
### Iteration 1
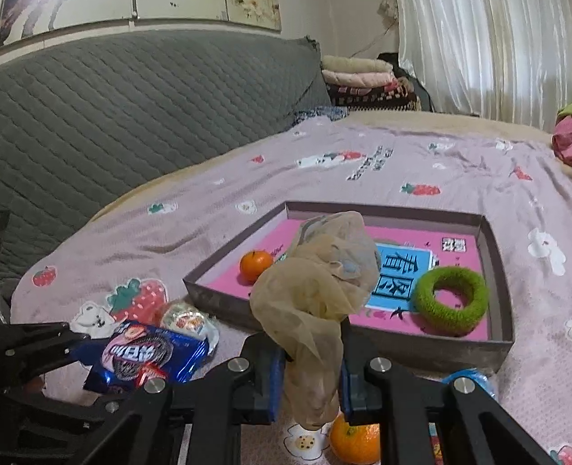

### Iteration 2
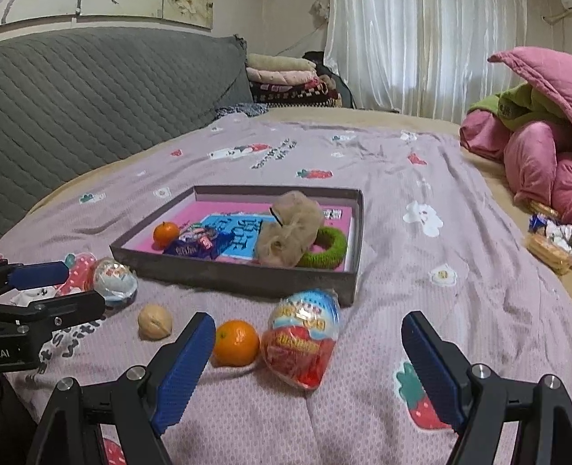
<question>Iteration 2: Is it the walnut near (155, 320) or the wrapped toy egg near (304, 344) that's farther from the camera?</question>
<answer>Looks like the walnut.</answer>
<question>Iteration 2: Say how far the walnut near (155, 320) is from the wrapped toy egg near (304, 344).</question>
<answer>Roughly 14.2 centimeters.</answer>
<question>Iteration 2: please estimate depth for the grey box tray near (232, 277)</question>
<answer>About 26.5 centimeters.</answer>
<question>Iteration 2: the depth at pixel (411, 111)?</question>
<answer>Looks like 240.9 centimeters.</answer>
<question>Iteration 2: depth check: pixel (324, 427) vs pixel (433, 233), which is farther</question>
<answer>I think pixel (433, 233).</answer>
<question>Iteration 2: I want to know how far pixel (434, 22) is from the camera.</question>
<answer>Depth: 182.2 centimeters.</answer>
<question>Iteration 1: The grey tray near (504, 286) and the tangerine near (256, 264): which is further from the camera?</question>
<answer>Looks like the tangerine.</answer>
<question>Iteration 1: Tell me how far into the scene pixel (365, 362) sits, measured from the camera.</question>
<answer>Estimated at 7.9 centimeters.</answer>
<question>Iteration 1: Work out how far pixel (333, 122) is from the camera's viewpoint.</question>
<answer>110.2 centimeters or so.</answer>
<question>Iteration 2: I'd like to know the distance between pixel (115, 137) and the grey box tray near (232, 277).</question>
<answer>Straight line: 90.8 centimeters.</answer>
